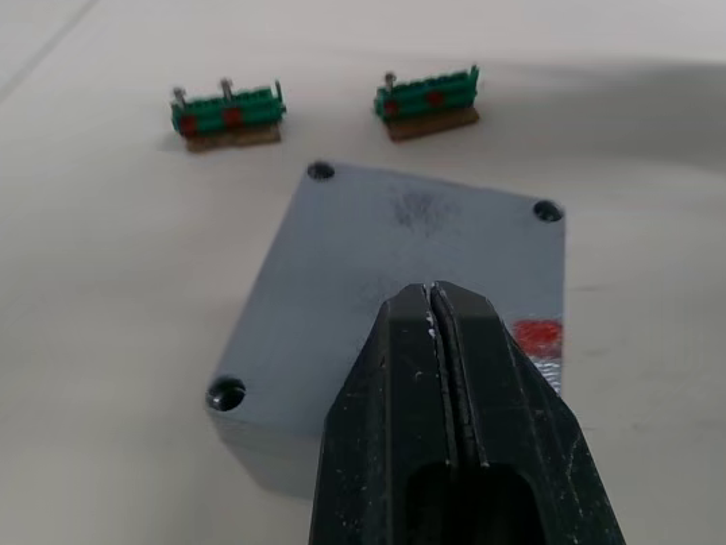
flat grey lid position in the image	419,239
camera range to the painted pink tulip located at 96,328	painted pink tulip not found
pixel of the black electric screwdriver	black electric screwdriver not visible
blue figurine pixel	no blue figurine in this image
